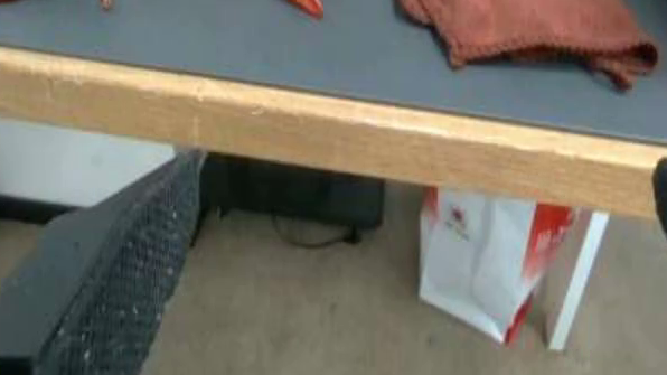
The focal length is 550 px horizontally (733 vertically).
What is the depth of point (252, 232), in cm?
128.5
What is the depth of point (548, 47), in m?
0.267
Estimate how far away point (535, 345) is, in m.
1.153
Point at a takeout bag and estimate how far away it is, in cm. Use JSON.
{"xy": [490, 247], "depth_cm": 106.9}
